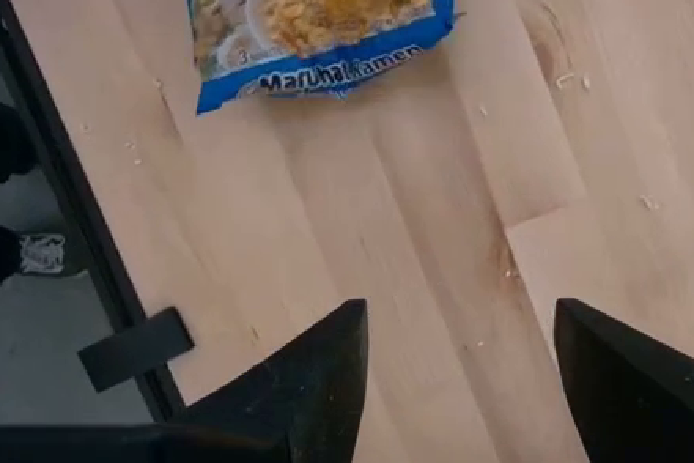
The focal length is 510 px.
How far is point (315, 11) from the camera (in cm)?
22.2
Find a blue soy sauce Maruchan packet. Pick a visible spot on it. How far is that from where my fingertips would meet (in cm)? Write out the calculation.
Where the fingertips would meet: pixel (468, 316), depth: about 10.9 cm
Blue soy sauce Maruchan packet: pixel (317, 13), depth: about 22.3 cm
Forward = object depth - fingertip depth = 22.3 - 10.9 = 11.4 cm
Right of the fingertips: about -5.5 cm
Down from the fingertips: about -11.3 cm
Distance = sqrt(forward^2 + right^2 + down^2) = sqrt(11.4^2 + (-5.5)^2 + (-11.3)^2) = 17.0 cm
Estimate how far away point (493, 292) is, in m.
0.262
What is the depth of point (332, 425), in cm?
7.6
